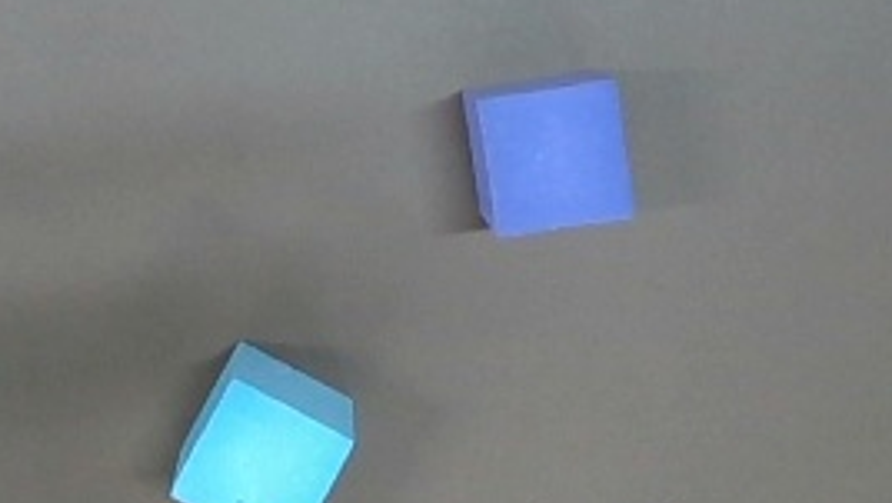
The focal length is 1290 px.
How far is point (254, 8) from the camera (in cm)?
59.6
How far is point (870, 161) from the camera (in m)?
0.60
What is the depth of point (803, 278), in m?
0.61
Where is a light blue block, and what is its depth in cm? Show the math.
Pixel: (271, 434)
Endpoints: (202, 417), (332, 485)
Apparent span = sqrt((332 - 202)^2 + (485 - 417)^2) = 147 px
True span ≈ 6.3 cm
Distance from the camera = focal length * true span / apparent span = 1290 * 6.3 / 147 = 55.3 cm
